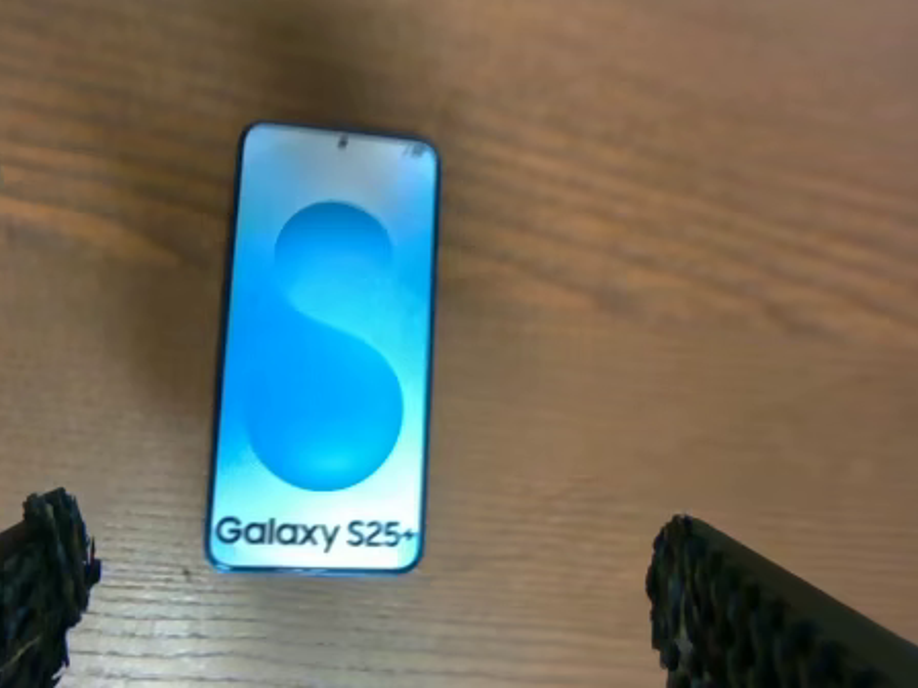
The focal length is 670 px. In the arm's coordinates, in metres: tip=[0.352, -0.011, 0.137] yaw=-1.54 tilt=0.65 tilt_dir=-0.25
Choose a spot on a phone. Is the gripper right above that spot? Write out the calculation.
Phone: at (326, 336)
Going straight down, the gripper lands at: (283, 484)
Gap right in the image ≈ 0.014 m
Gap up in the image ≈ 0.050 m
Image right, in the arm's axes = (cos(yaw), sin(yaw)) = (cos(-1.54), sin(-1.54)) = (0.031, -1.000)
Image up, in the arm's axes = (-sin(yaw), cos(yaw)) = (1.000, 0.031)
Move = gap right · image right + gap up · image up = 0.014 · (0.031, -1.000) + 0.050 · (1.000, 0.031) = (0.050, -0.012) m
Goal = tip + move = (0.352, -0.011) + (0.050, -0.012) = (0.402, -0.023) m
Length of the move = √(0.050² + (-0.012)²) = 0.051 m
Lined up (within 0.02 m)? 0.051 ≥ 0.02, so no
